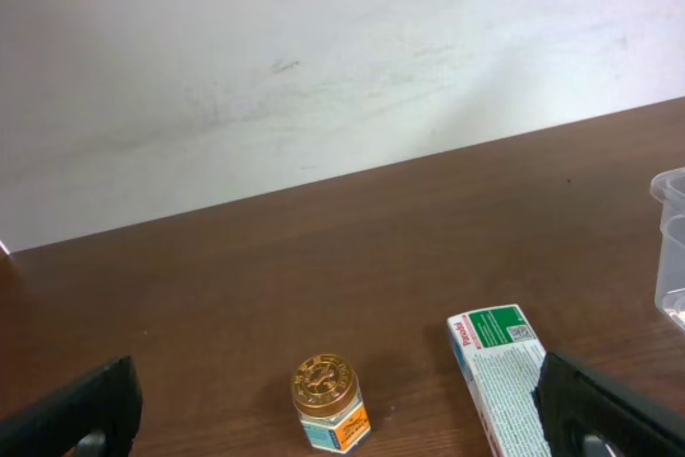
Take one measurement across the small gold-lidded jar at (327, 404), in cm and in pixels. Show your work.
Physical size ≈ 3.7 cm
Edge pixels: (299, 412), (360, 396)
Apparent size = √((360 - 299)² + (412 - 396)²) = 63 px
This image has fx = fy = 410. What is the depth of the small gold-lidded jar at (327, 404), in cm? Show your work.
Distance from the camera = focal length × physical size / apparent size = 410 × 3.7 / 63 = 24.1 cm
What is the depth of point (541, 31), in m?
0.550
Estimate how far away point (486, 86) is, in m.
0.584
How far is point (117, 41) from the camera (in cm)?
53.2
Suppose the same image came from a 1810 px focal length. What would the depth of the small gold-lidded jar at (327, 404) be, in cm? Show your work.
Distance from the camera = focal length × physical size / apparent size = 1810 × 3.7 / 63 = 106.3 cm
